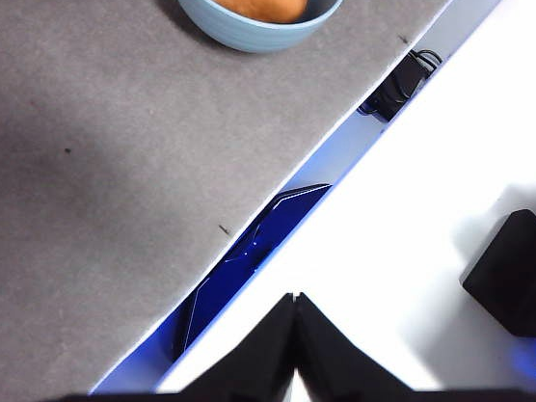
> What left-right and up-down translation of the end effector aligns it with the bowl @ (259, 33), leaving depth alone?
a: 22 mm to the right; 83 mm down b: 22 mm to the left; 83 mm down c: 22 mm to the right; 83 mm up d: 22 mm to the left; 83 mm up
d
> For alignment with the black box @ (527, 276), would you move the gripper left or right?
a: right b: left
a
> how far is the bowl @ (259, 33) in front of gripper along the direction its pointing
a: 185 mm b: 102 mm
a
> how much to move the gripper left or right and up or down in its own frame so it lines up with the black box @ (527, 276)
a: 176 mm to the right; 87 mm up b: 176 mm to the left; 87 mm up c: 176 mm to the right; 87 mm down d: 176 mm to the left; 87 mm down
c
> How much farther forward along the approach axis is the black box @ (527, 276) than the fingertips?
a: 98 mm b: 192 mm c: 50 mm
b
